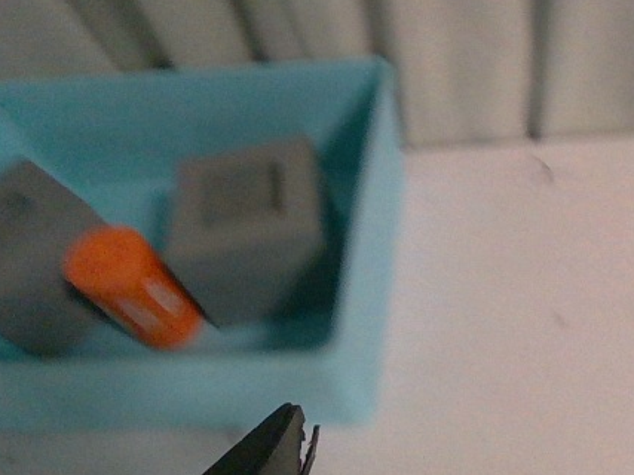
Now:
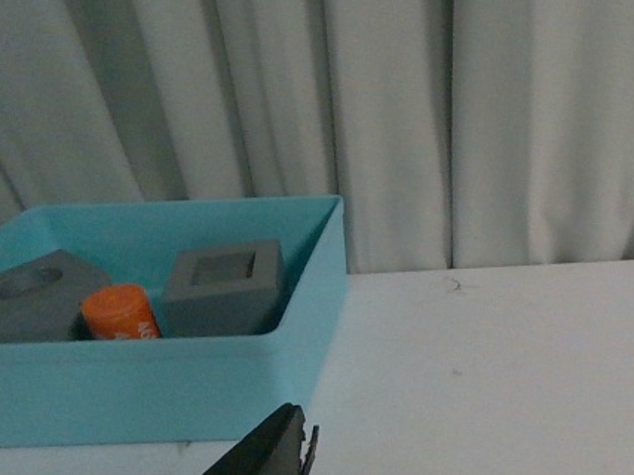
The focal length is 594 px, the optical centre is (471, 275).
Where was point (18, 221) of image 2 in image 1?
out of view
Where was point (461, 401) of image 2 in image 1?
[569, 366]
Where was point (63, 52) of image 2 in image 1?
out of view
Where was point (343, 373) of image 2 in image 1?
[414, 317]
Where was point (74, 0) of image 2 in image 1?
out of view
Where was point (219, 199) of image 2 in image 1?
[218, 71]
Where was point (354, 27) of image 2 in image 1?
out of view
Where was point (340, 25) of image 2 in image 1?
out of view
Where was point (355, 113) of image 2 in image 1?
out of view
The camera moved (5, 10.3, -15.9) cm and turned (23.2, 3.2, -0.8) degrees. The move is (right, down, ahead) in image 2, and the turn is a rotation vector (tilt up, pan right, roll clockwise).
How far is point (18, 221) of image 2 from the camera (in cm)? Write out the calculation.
Match in image 1: out of view, so can't triangulate
Estimated depth ≈ 57.0 cm
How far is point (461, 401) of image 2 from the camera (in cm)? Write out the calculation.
Match in image 1: (569, 366)
Lens distortion: small
Without the rotation = (569, 366) rotated by (-23.2, -3.2, 0.8) degrees = (545, 644)
Parallax in y = 644 − 401 = 243 px
Pixels from centre = 644 − 275 = 369 px
Depth = (focal length × move down − pixels from centre × move ahead) / parallax = (594 × 10.3 − 369 × (-15.9)) / 243 = (6118.2 − (-5867.1)) / 243 = 11985.3 / 243 = 49.3 cm
